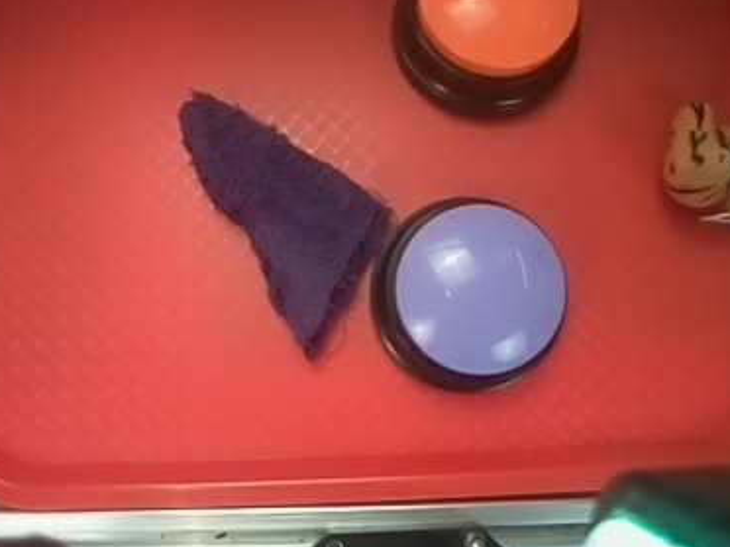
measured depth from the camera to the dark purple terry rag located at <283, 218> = 0.295 m
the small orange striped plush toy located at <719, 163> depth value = 0.284 m
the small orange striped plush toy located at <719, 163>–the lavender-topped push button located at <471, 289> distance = 0.123 m
